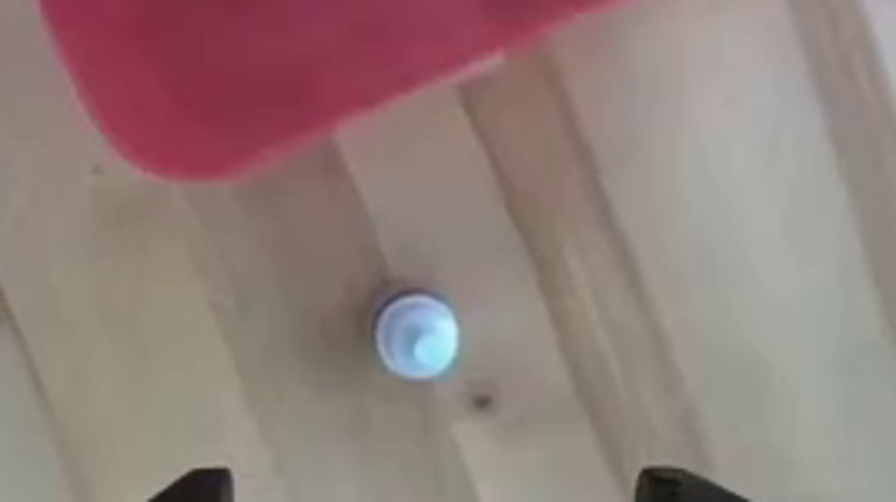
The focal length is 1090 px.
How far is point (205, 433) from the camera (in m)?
0.267
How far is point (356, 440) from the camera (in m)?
0.270
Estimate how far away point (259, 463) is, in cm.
26.9
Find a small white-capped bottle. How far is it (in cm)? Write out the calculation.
Position in the image: (422, 339)
Endpoints: (416, 289), (416, 379)
Apparent span = 379 - 289 = 90 px
Actual span ≈ 2.0 cm
Depth = focal length * actual span / apparent span = 1090 * 2.0 / 90 = 24.2 cm
